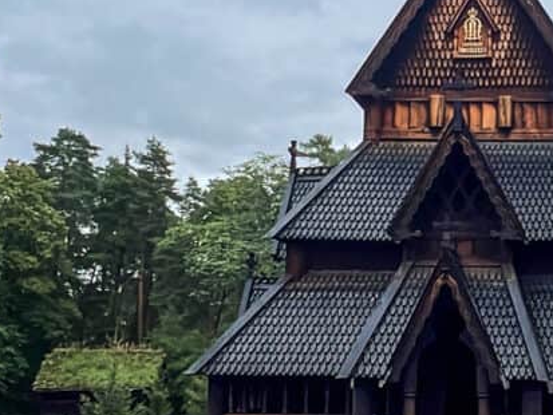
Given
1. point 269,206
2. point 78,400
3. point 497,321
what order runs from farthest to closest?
point 269,206 > point 78,400 > point 497,321

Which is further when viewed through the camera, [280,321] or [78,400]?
[78,400]

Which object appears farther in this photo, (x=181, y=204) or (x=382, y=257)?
(x=181, y=204)

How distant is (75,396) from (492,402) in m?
29.1

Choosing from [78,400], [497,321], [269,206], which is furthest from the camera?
[269,206]

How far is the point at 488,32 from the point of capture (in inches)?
815

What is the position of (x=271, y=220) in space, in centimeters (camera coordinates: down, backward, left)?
(65, -4999, 21)

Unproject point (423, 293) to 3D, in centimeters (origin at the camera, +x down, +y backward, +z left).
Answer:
(157, -1676, -268)

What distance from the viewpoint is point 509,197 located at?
19149 mm

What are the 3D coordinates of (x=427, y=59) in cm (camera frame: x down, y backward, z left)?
(-341, -2100, -349)

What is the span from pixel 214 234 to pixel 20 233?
10426mm

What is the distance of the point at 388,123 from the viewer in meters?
21.2

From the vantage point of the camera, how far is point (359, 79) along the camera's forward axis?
2095 cm

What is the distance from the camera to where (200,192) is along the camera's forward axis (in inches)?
2623

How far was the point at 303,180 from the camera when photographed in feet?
72.6

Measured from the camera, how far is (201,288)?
55.3m

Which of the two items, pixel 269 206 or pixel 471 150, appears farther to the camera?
pixel 269 206

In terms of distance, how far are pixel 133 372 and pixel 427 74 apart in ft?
77.1

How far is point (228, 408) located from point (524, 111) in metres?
9.13

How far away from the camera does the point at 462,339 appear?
16.8 metres

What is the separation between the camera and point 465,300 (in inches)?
650

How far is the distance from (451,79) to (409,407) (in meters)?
7.86

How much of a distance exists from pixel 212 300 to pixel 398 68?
3376cm
